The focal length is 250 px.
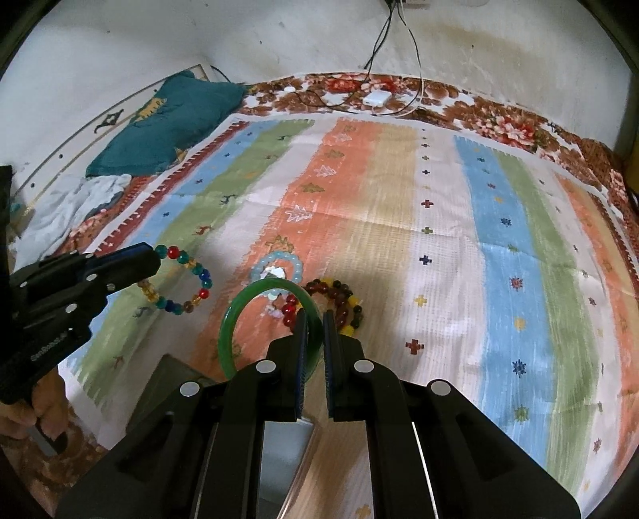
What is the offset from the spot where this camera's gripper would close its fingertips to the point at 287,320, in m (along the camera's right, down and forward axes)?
(-0.033, 0.025, 0.122)

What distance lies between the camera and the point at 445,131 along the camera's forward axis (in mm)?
534

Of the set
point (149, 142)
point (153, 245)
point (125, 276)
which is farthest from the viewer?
point (149, 142)

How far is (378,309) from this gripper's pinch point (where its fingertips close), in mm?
145

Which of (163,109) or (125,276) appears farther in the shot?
(163,109)

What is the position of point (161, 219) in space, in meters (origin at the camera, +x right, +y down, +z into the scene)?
(-0.306, -0.083, 0.406)

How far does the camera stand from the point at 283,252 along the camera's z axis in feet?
1.05

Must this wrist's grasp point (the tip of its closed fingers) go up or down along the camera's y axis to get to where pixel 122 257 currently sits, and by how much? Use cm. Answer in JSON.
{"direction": "up", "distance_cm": 3.9}

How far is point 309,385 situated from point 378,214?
25.4cm

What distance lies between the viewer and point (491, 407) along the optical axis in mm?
165

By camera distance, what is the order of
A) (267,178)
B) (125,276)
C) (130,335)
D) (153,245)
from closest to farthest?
1. (125,276)
2. (130,335)
3. (153,245)
4. (267,178)

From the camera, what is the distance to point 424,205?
1.170ft

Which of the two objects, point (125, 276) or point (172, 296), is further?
point (172, 296)

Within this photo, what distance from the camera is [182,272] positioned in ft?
1.02

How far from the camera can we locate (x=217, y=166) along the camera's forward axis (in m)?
0.51

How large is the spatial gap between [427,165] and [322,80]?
26.26 inches

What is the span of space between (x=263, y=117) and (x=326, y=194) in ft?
1.66

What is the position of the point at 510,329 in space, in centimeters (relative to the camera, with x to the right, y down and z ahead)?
(22.6, 8.0, 21.5)

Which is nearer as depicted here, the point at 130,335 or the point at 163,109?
the point at 130,335

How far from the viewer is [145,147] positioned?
0.53 metres

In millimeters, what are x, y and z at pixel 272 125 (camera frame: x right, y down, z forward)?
(-131, -393, 625)

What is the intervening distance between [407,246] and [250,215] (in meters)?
0.24

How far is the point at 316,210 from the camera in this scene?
1.209ft

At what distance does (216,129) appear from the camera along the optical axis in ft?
2.21

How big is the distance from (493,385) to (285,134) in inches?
25.80

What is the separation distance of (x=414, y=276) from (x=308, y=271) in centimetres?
12.8

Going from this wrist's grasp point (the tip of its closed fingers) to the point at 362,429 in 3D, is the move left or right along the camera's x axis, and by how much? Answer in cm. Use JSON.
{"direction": "right", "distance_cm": 3.8}
